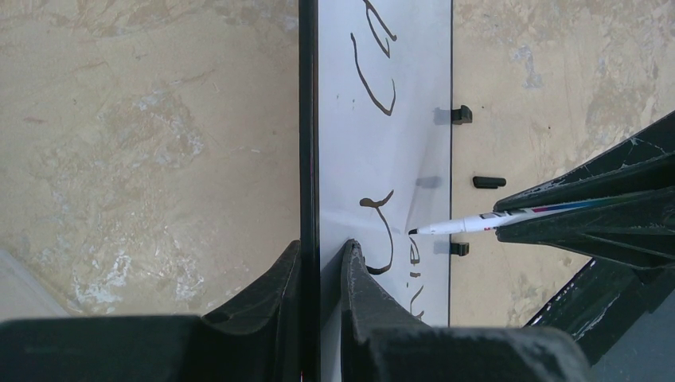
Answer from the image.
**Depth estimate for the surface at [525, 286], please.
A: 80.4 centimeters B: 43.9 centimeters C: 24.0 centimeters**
B

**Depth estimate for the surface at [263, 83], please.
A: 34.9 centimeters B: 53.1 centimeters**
A

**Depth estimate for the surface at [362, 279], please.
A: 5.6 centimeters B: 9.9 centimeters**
B

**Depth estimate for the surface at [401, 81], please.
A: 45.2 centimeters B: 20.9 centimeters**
B

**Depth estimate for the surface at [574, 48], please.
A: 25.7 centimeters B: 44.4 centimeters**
B

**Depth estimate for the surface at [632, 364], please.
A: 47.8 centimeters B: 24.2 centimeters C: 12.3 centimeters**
A

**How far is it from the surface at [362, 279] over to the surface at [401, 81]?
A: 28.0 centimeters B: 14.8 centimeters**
B

